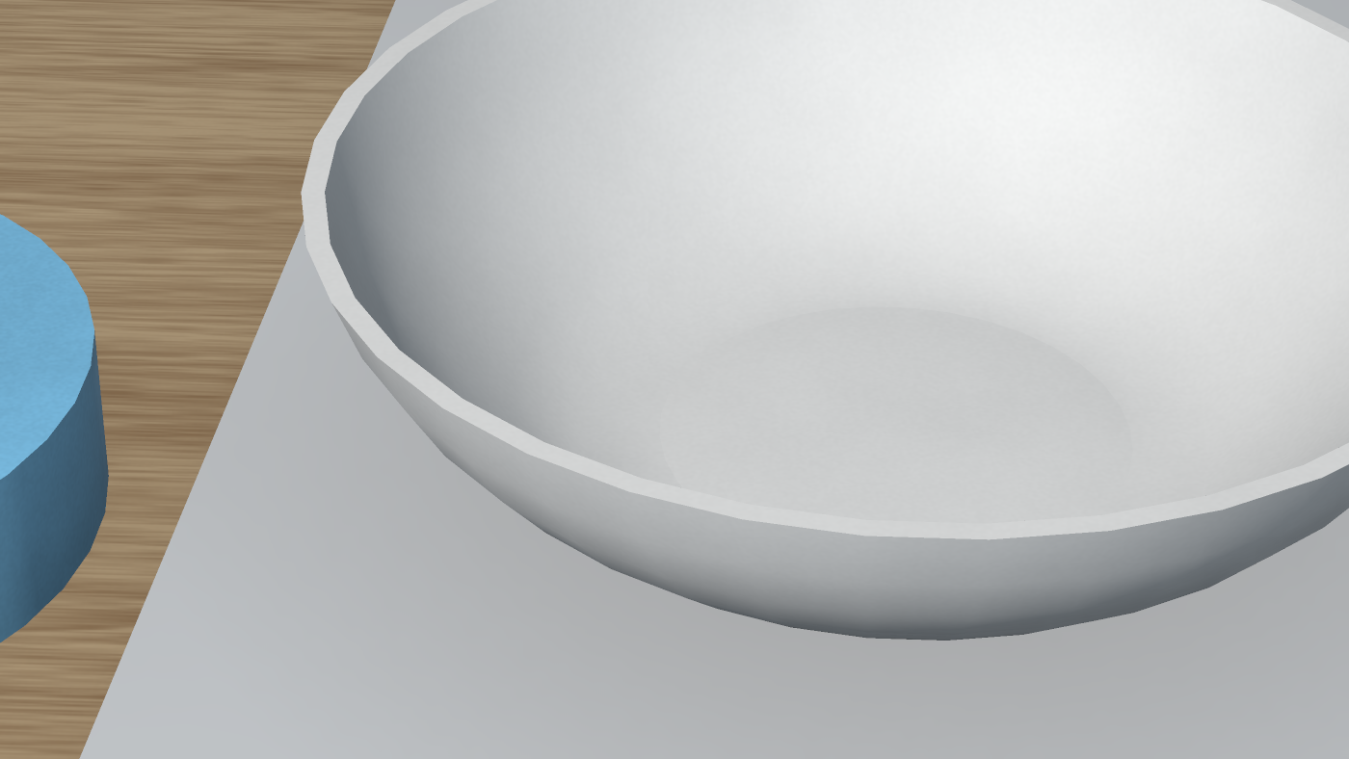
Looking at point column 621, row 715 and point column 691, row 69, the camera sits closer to point column 621, row 715.
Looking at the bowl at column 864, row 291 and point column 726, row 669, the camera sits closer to point column 726, row 669.
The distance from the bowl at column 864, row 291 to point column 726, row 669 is 85 mm.
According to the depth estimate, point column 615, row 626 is 426 mm from the camera.
